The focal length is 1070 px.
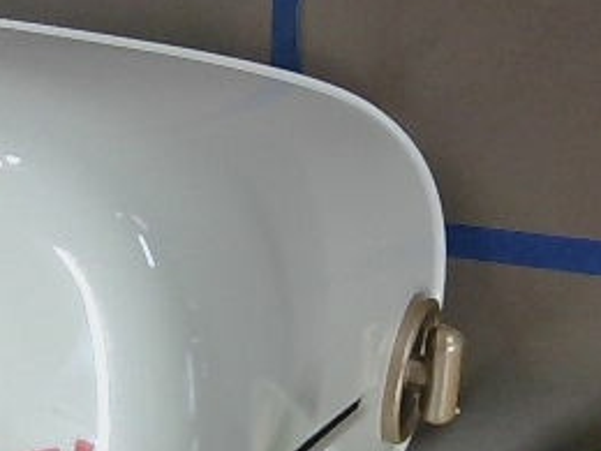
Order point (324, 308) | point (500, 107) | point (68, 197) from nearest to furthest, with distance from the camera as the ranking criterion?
1. point (68, 197)
2. point (324, 308)
3. point (500, 107)

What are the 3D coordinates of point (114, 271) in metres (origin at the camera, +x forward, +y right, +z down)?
(0.171, -0.030, 0.007)

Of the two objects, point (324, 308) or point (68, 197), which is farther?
point (324, 308)

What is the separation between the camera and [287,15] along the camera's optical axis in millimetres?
324

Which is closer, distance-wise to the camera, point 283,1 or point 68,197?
point 68,197

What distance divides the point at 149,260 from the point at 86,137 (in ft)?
0.08

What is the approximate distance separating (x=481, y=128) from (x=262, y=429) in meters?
0.15

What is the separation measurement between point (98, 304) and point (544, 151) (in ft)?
0.56

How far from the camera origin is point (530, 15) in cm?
30.0

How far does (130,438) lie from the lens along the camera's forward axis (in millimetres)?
173

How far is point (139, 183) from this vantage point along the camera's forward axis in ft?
0.58

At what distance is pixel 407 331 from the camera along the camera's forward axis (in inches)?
10.49

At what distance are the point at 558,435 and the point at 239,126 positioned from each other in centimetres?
15.8

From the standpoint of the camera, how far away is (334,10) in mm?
319

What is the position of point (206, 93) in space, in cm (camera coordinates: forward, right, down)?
(23.3, -2.0, -2.9)

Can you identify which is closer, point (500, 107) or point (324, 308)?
point (324, 308)

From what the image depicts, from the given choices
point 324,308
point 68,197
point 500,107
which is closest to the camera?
point 68,197

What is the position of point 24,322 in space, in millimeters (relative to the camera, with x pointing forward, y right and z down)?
(178, -47, 16)

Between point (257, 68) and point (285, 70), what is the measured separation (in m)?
0.02

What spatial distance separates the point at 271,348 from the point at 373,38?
148 millimetres

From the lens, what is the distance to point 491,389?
32.5 centimetres

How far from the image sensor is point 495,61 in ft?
1.00

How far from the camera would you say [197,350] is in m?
0.17
